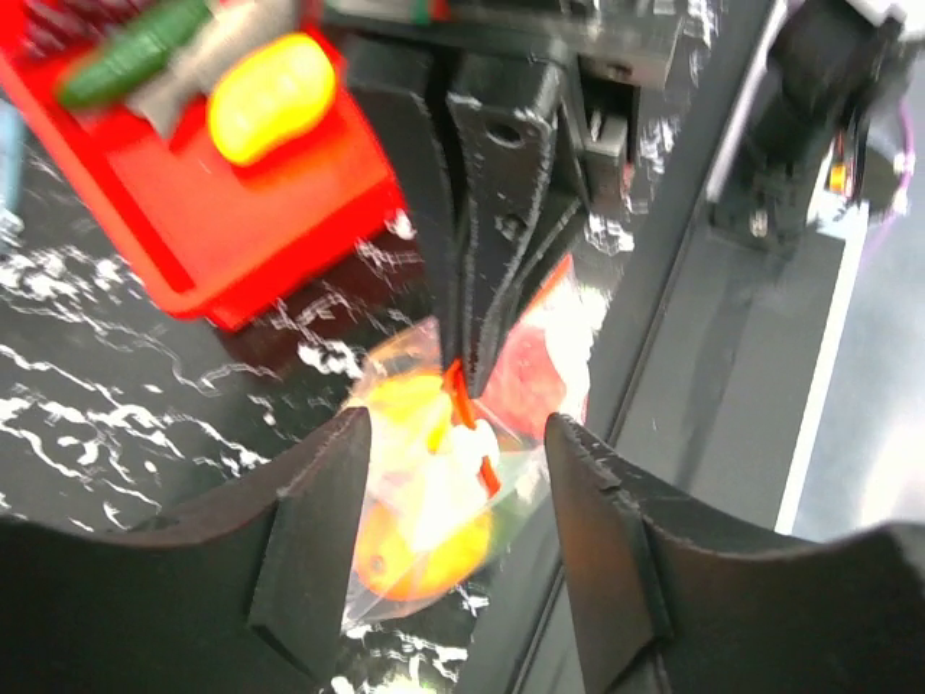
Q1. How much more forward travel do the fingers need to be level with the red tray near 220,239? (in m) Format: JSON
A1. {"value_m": 0.287}

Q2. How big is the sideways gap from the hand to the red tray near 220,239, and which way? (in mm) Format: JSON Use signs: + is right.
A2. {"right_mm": -201}

